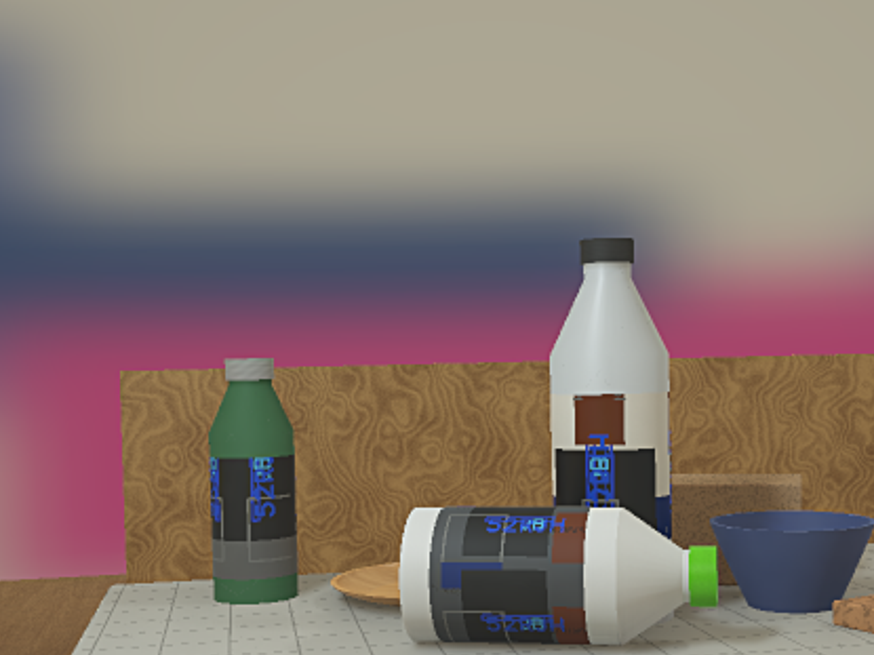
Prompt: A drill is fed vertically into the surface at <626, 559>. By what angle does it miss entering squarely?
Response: approximately 70 degrees

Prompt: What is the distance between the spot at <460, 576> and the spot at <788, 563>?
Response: approximately 19.1 cm

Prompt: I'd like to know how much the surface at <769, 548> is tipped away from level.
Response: approximately 68 degrees

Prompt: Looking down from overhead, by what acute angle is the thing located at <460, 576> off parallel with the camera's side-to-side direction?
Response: approximately 14 degrees

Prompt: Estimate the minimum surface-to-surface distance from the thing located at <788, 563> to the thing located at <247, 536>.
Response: approximately 25.4 cm

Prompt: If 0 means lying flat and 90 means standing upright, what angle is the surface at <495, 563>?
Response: approximately 71 degrees

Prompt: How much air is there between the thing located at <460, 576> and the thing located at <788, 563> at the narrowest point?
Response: approximately 5.8 cm

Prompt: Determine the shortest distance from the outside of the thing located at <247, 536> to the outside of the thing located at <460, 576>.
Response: approximately 12.9 cm

